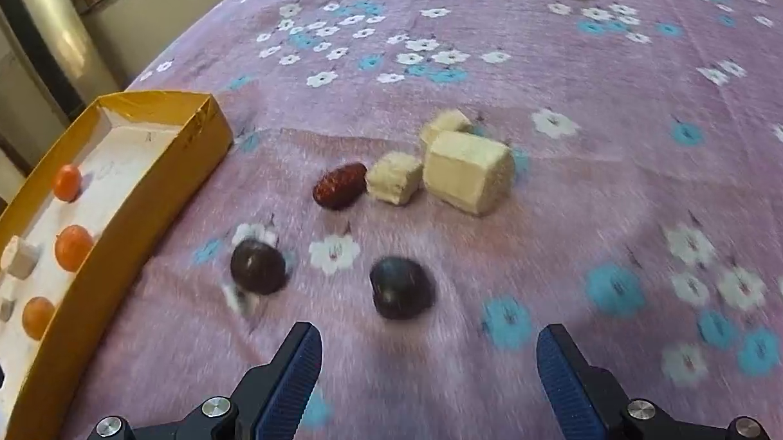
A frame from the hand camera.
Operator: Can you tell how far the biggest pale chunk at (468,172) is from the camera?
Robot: Approx. 16.7 cm
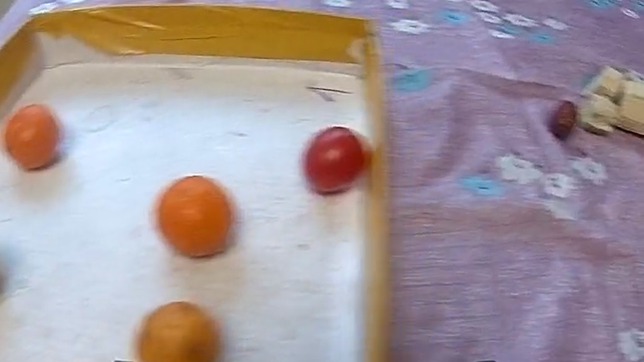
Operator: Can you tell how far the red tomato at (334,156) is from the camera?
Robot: Approx. 23.0 cm
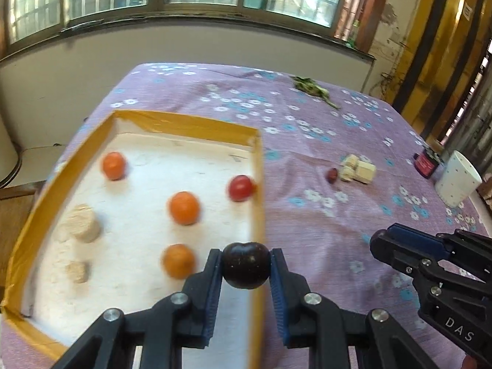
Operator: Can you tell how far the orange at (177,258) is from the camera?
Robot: Approx. 18.1 cm
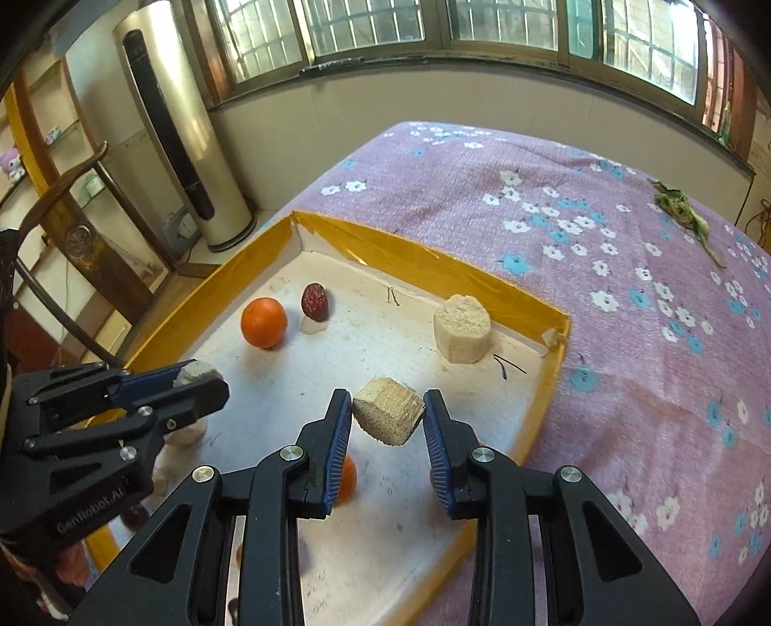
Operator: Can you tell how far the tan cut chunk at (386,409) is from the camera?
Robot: Approx. 10.7 cm
